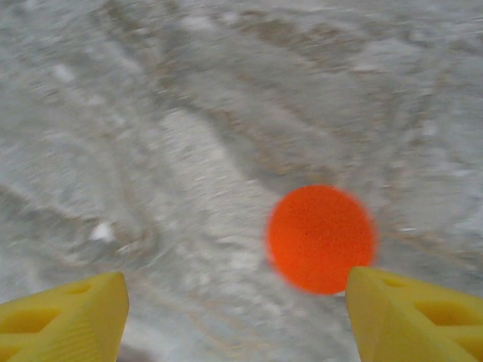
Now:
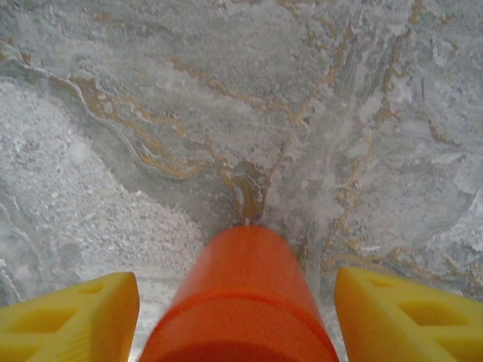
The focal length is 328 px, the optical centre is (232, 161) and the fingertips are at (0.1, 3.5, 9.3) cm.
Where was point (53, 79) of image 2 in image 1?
[207, 110]
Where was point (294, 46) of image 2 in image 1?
[359, 98]
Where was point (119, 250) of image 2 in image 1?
[236, 216]
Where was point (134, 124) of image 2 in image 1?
[254, 139]
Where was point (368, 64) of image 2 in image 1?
[407, 111]
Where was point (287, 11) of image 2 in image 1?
[355, 78]
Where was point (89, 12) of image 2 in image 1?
[234, 74]
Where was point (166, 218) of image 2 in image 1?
[269, 198]
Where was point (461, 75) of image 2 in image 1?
[470, 120]
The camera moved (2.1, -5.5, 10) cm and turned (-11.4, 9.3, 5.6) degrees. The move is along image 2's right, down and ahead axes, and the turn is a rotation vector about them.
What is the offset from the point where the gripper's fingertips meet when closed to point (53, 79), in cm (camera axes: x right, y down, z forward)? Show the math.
In image 1: (207, 110)
Lens distortion: small
Corrected for the turn = (207, 110) rotated by (11.4, -9.3, -5.6) degrees = (141, 43)
Shift in x = 141 - 53 = 88 px
Pixels from centre = 141 - 232 = -91 px
Depth = (focal length × move right - pixels from centre × move ahead) / shift = (328 × 2.1 - (-91) × 10) / 88 = (688.8 - (-910)) / 88 = 1598.8 / 88 = 18.2 cm
Right of the camera ≈ -10.1 cm
Down from the camera ≈ -4.6 cm
Offset = (right, down, depth) - fingertips = (-10.1, -4.6, 18.2) - (0.1, 3.5, 9.3) = (-10.2, -8.1, 8.9) cm
Between the fingers? no
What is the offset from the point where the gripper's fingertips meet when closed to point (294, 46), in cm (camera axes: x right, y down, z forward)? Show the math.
In image 1: (359, 98)
Lens distortion: small
Corrected for the turn = (359, 98) rotated by (11.4, -9.3, -5.6) degrees = (297, 21)
Shift in y = 21 - 46 = -25 px
Pixels from centre = 21 - 161 = -140 px
Depth = (focal length × move down - pixels from centre × move ahead) / shift = (328 × (-5.5) - (-140) × 10) / (-25) = (-1804 - (-1400)) / (-25) = -404 / (-25) = 16.2 cm
Right of the camera = (x - centre x) × depth / focal length = (294 - 232) × 16.2 / 328 = 3.1 cm
Down from the camera = (y - centre y) × depth / focal length = (46 - 161) × 16.2 / 328 = -5.7 cm
Offset = (right, down, depth) - fingertips = (3.1, -5.7, 16.2) - (0.1, 3.5, 9.3) = (3.0, -9.2, 6.9) cm
Between the fingers? no
